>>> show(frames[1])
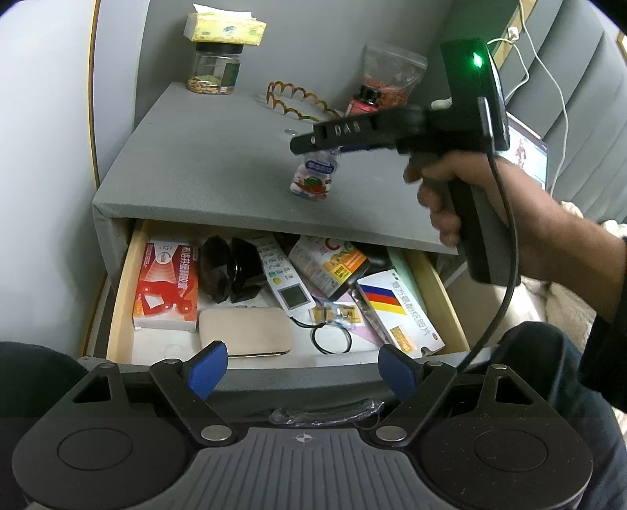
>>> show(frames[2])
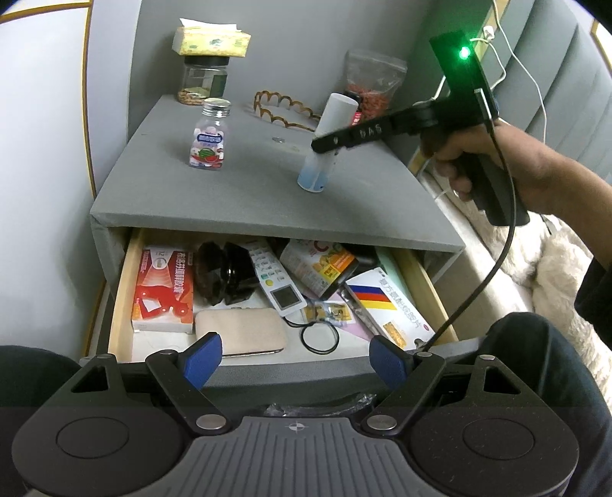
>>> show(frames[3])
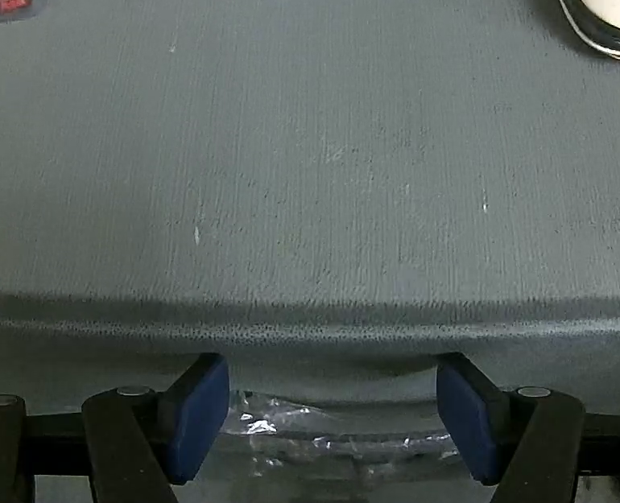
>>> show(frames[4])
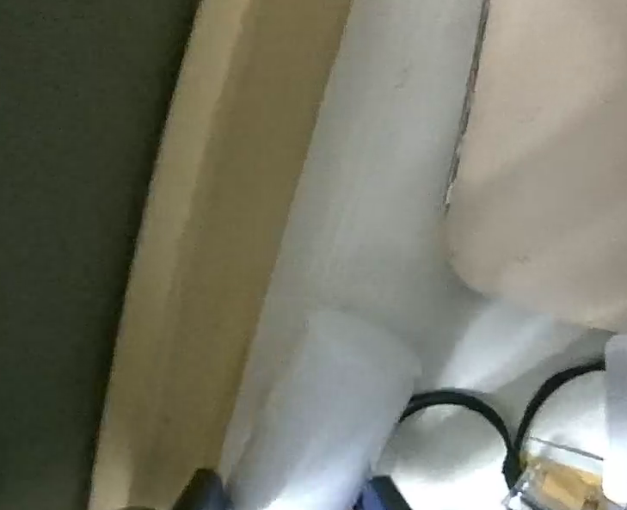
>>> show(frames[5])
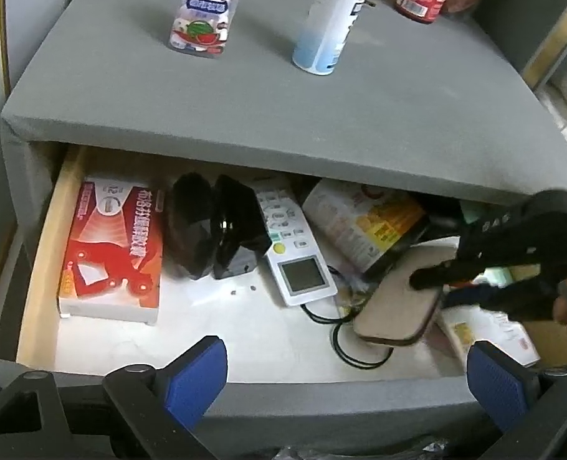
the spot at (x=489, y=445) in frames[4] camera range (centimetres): 19
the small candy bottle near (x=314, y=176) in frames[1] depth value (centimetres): 27
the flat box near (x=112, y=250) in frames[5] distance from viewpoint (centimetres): 32
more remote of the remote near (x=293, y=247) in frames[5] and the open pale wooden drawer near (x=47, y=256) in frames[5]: remote
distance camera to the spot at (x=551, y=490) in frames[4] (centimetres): 18
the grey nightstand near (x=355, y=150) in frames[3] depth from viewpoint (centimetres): 13
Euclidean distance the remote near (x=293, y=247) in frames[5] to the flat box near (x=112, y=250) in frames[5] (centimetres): 14
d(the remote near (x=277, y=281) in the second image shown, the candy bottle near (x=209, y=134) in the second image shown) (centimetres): 20
